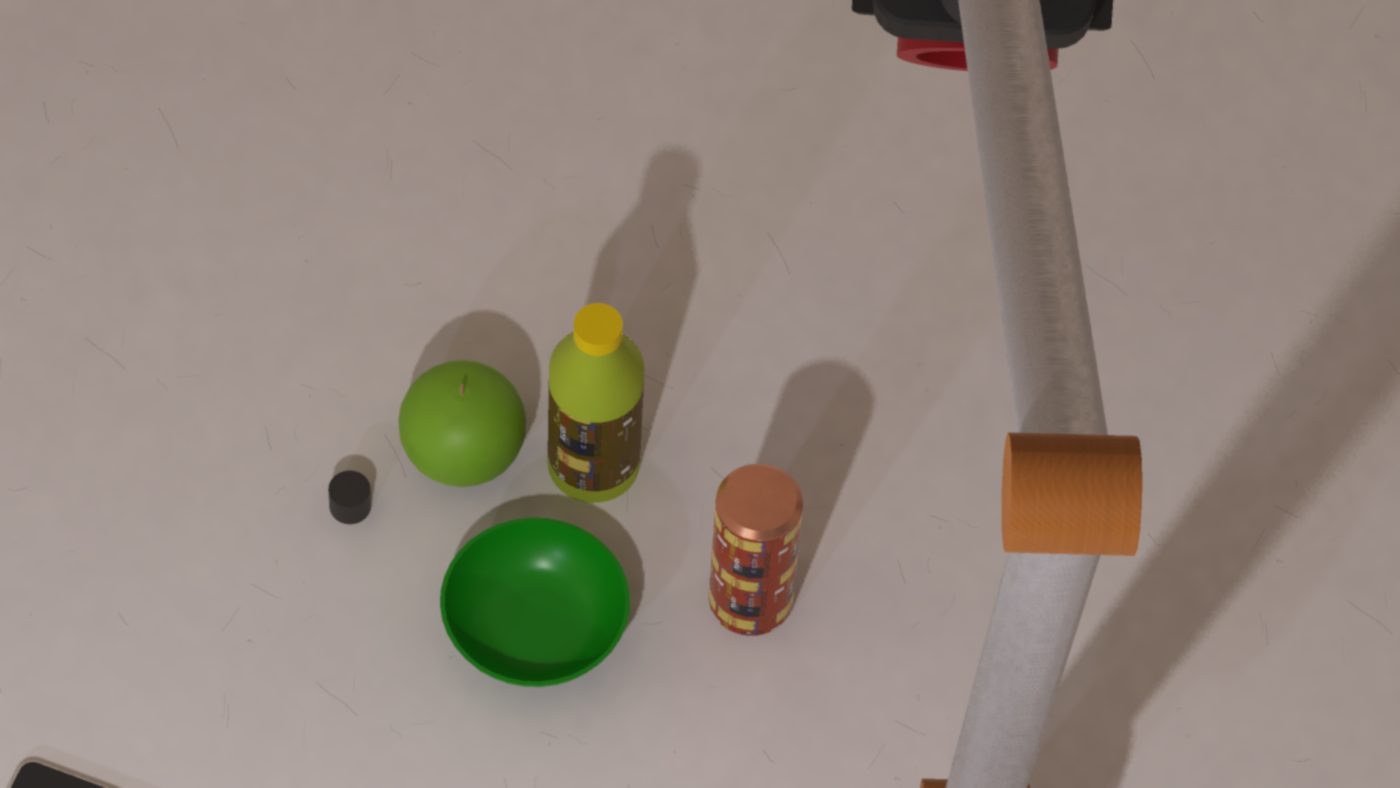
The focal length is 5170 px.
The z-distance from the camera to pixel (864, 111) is 3.44 m.
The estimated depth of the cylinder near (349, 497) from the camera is 3.25 m.
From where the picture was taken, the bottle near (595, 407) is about 3.18 m away.
